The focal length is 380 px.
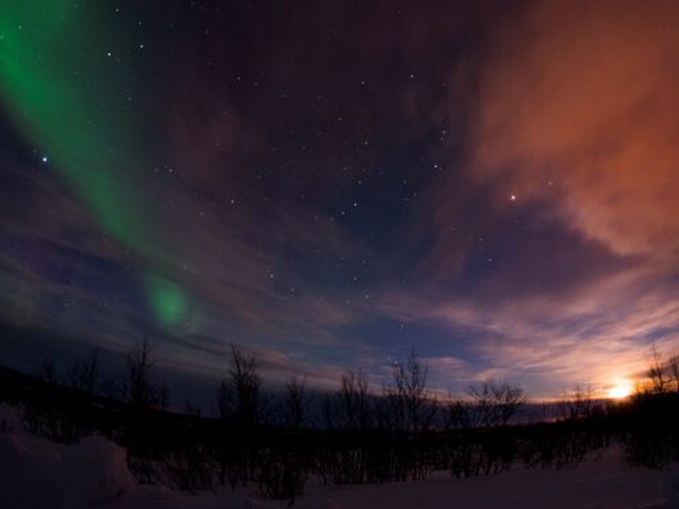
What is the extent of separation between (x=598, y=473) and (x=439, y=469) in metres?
11.2

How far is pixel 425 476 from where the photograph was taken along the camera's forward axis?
1662 centimetres

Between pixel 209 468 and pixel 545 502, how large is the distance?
12.7m

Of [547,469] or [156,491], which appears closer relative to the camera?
[156,491]

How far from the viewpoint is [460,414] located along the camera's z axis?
83.3 feet

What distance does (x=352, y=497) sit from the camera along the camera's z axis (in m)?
10.8

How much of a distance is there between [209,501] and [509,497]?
7353 mm

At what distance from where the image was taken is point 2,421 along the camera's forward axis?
72.7ft

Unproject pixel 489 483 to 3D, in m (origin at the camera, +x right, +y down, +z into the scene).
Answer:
(4.80, 7.34, 11.45)

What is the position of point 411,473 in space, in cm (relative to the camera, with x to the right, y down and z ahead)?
(361, 1069, 1766)

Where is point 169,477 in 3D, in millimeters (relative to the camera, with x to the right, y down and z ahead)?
(-6145, 8397, 14247)

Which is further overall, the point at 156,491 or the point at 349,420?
the point at 349,420

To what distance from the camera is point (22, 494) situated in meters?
4.45

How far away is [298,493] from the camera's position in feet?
36.5

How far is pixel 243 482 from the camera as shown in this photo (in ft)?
45.6

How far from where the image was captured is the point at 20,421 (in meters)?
26.5

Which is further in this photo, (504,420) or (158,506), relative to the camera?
(504,420)

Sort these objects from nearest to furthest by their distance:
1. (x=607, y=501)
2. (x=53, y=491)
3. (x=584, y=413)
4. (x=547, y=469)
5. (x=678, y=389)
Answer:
1. (x=53, y=491)
2. (x=607, y=501)
3. (x=547, y=469)
4. (x=678, y=389)
5. (x=584, y=413)

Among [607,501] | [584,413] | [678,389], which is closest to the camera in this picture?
[607,501]

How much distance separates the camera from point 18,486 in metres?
4.51

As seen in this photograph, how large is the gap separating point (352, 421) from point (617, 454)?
14.4 meters

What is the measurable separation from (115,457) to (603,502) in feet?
28.8

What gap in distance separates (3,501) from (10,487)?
0.16 meters
